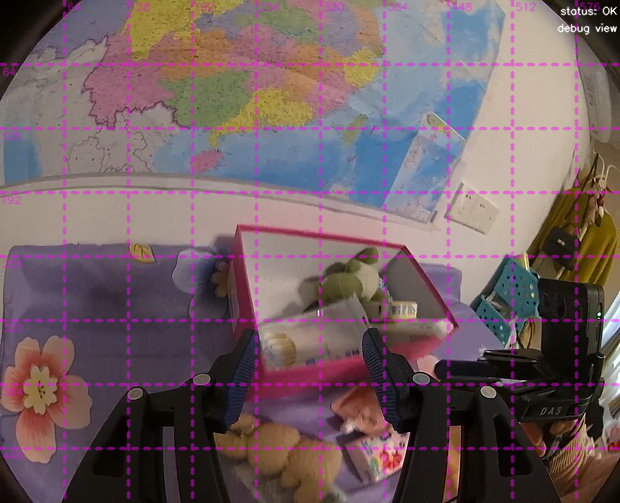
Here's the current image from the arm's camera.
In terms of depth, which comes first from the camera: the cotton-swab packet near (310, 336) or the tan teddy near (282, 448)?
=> tan teddy
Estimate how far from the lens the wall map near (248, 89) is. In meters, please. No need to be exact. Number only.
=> 0.20
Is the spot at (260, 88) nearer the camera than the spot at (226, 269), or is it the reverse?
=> spot at (260, 88)
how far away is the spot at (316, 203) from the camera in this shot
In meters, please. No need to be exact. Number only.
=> 0.33
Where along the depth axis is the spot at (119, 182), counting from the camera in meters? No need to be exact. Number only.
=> 0.20
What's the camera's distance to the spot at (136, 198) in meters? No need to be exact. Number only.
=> 0.23
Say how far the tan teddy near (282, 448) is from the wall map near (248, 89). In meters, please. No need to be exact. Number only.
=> 0.35
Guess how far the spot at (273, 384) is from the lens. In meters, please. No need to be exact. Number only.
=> 0.18
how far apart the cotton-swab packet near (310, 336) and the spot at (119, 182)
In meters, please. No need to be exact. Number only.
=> 0.30
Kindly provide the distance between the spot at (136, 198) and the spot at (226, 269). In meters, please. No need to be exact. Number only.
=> 0.16
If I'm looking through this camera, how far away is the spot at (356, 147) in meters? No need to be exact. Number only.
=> 0.29
